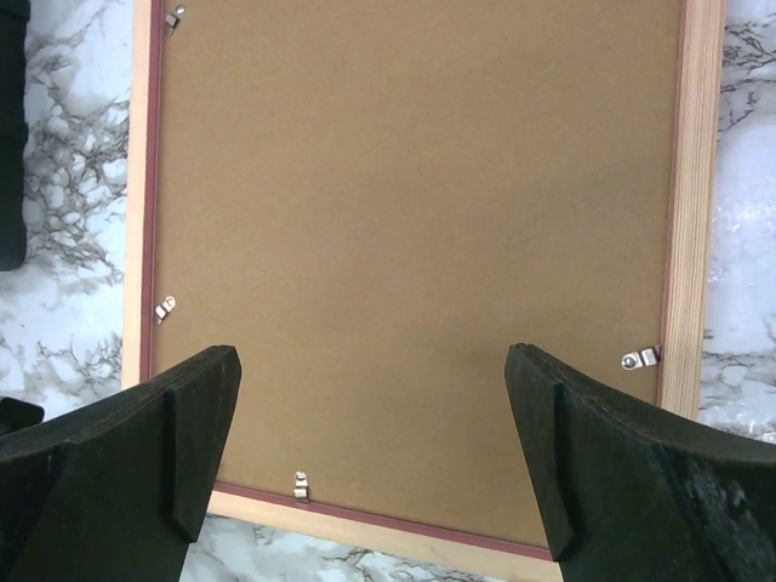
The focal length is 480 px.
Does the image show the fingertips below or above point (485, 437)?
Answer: above
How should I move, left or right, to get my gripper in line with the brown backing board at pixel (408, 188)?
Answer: right
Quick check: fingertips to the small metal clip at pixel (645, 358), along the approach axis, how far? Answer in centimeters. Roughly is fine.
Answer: approximately 5 centimeters
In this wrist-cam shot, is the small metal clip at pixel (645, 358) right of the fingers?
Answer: yes
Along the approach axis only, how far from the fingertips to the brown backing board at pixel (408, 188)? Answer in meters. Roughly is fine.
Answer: approximately 0.15 meters
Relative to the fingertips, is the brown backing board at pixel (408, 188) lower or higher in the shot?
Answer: higher
